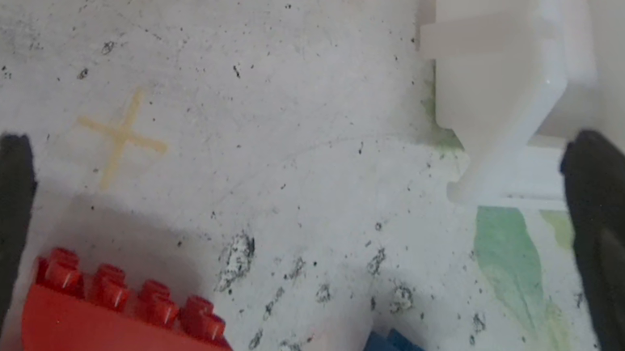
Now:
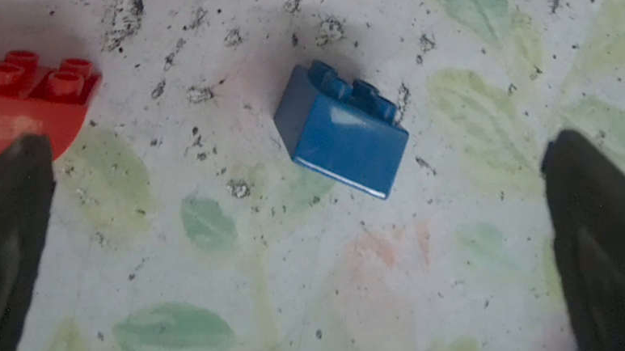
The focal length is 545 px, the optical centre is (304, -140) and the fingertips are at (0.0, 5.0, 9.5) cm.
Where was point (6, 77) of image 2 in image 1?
[169, 311]
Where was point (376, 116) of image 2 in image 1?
out of view
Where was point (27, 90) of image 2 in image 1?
[177, 326]
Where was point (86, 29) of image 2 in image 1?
[205, 265]
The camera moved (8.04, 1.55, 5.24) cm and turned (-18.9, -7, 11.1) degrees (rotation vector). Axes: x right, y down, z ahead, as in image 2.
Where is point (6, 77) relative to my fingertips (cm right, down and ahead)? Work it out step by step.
Match in image 1: (169, 311)
Lens distortion: small
Corrected for the turn = (169, 311) rotated by (18.9, 7, -11.1) degrees = (312, 71)
Shift in x = 312 - 6 = 306 px
Pixels from centre = 312 - 304 = 8 px
Depth = (focal length * move right - pixels from centre * move ahead) / shift = (545 * 8.04 - 8 * 5.24) / 306 = (4381.8 - 41.92) / 306 = 4339.88 / 306 = 14.2 cm
Right of the camera ≈ -7.8 cm
Down from the camera ≈ 5.3 cm
From the fingertips = (right, down, depth) - fingertips = (-7.8, 5.3, 14.2) - (0.0, 5.0, 9.5) = (-7.8, 0.3, 4.7) cm
Between the fingers? no
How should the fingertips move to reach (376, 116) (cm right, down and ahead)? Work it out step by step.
Match in image 1: out of view, so can't triangulate
Depth by eye ≈ 16.2 cm
Right of the camera ≈ 2.2 cm
Down from the camera ≈ 7.1 cm
From the fingertips = (right, down, depth) - fingertips = (2.2, 7.1, 16.2) - (0.0, 5.0, 9.5) = (2.2, 2.1, 6.7) cm
Between the fingers? no
